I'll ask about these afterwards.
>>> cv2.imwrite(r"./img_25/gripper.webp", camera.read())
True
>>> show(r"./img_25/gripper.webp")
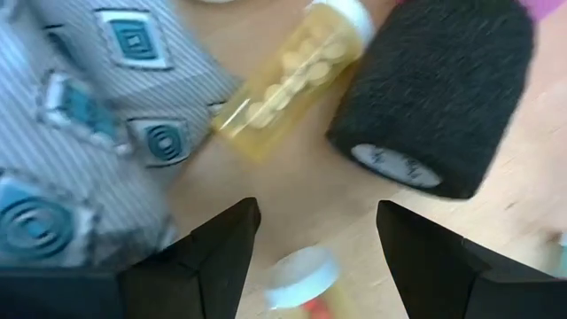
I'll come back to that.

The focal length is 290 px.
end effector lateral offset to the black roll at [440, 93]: right by 3 cm
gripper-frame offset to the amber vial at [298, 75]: left by 1 cm; up by 5 cm; forward by 0 cm
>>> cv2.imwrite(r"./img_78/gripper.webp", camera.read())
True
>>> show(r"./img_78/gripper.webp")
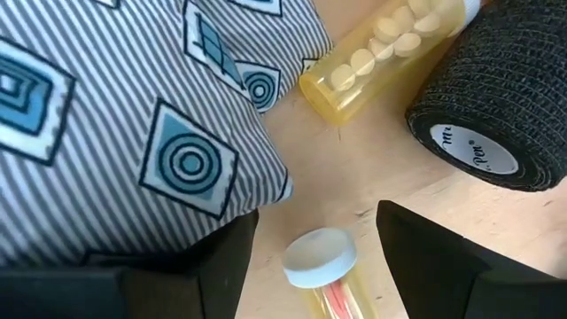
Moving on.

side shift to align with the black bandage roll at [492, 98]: right by 5 cm
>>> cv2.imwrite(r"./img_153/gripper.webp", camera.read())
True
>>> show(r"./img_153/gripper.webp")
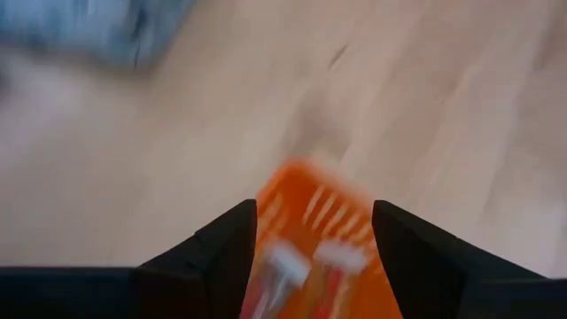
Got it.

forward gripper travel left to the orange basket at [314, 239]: 6 cm
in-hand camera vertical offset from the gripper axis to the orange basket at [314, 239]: down by 5 cm
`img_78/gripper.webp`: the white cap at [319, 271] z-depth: 11 cm
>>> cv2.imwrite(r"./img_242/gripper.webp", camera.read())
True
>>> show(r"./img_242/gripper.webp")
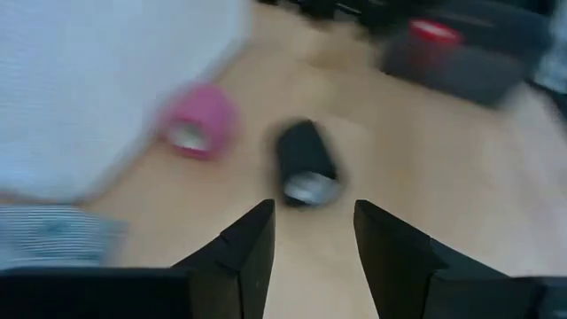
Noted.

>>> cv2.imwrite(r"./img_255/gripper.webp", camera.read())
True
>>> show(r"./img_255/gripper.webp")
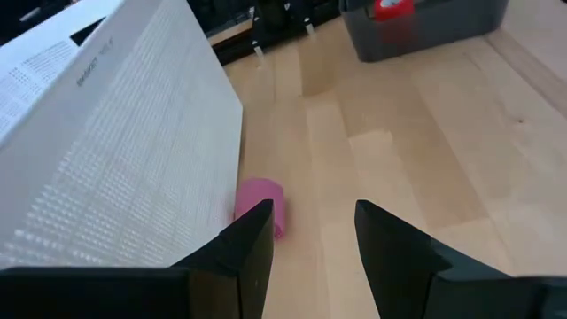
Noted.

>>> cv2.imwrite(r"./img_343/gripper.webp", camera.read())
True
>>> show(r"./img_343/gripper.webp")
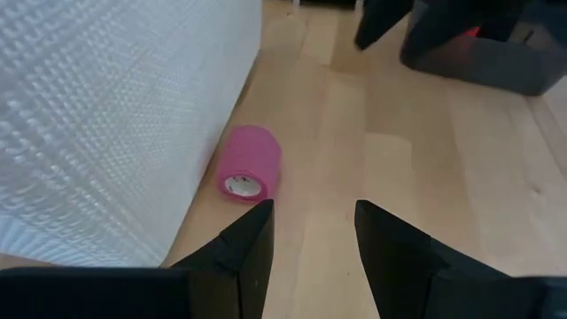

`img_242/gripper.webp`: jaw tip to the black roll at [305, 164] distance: 10 cm
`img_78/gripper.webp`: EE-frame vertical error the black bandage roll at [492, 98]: up by 4 cm
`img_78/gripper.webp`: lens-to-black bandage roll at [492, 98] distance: 9 cm
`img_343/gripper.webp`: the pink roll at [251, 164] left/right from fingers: left by 4 cm
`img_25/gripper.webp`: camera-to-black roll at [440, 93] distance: 8 cm
